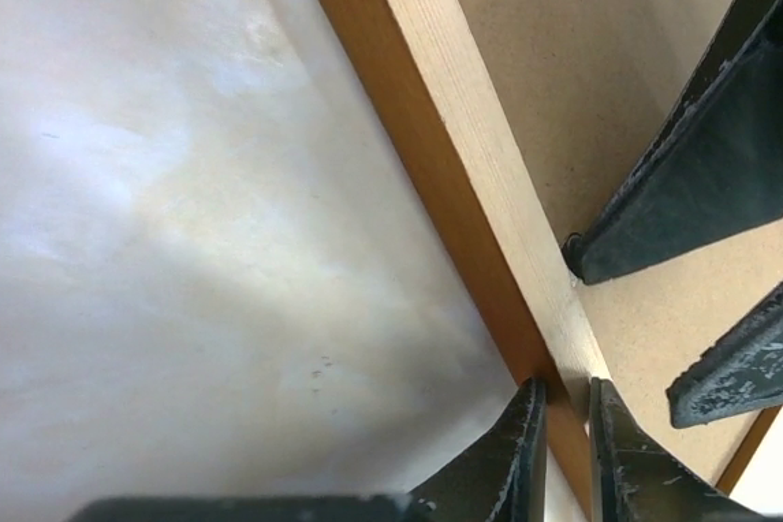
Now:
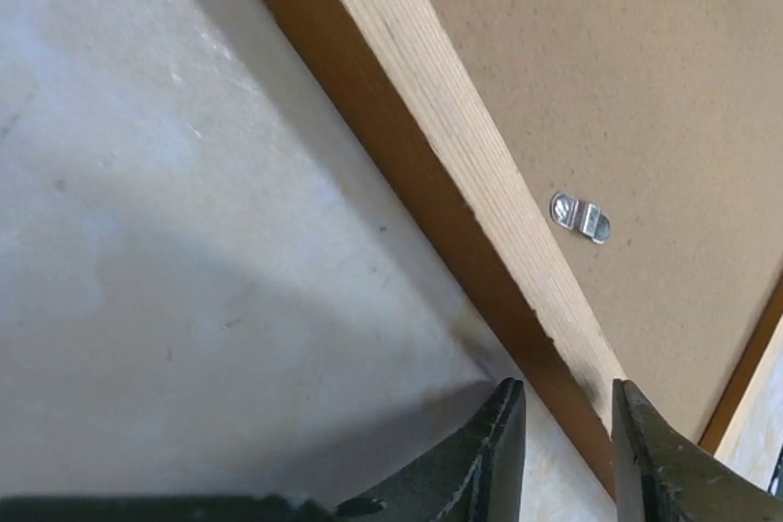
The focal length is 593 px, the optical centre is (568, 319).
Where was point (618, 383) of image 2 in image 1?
moved
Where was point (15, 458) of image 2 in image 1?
[424, 245]
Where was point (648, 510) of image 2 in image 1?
on the gripper
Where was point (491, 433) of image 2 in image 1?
on the gripper
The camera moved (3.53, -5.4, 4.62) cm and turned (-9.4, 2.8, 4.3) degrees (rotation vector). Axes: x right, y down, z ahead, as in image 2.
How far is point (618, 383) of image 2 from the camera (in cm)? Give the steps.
In image 1: it moved, so can't triangulate
Depth by eye ≈ 14.6 cm
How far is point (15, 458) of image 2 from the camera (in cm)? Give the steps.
In image 1: (424, 245)
Lens distortion: too large to triangulate
Depth by eye ≈ 8.0 cm
